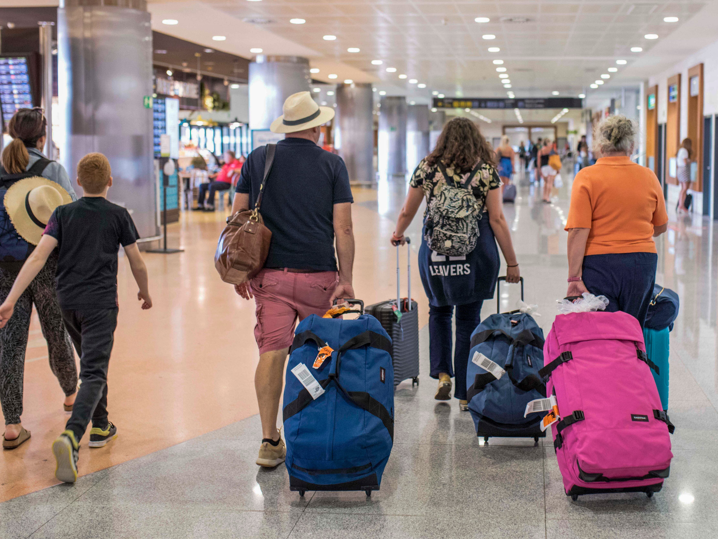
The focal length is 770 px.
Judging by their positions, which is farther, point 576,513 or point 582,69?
point 582,69

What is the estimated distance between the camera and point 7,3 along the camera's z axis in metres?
11.9

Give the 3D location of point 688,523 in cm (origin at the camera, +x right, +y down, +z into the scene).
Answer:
(110, 85, 259)

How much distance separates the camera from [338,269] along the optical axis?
3.32m

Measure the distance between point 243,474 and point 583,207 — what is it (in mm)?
1750

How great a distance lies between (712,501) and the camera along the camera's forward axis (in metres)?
2.76

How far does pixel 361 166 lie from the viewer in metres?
27.9

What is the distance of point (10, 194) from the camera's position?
3.48 meters

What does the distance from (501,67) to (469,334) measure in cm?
1954

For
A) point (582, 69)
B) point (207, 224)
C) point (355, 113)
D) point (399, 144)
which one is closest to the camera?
point (207, 224)

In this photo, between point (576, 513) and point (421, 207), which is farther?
point (421, 207)

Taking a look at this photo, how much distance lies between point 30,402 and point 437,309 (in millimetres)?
2182

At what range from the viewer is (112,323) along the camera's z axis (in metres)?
3.20

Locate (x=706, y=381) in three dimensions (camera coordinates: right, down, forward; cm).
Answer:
(192, 62, 427)

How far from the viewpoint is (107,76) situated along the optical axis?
985cm

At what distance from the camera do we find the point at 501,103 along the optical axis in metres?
34.1

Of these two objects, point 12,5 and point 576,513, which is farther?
point 12,5

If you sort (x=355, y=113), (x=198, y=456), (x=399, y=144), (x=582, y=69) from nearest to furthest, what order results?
1. (x=198, y=456)
2. (x=582, y=69)
3. (x=355, y=113)
4. (x=399, y=144)

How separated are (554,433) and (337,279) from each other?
1041 millimetres

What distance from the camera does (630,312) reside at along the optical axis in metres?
3.23

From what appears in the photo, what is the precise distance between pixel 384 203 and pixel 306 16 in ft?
22.2

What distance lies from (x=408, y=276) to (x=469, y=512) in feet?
6.54

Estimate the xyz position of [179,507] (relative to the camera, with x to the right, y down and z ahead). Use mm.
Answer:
(-649, 858, 2760)
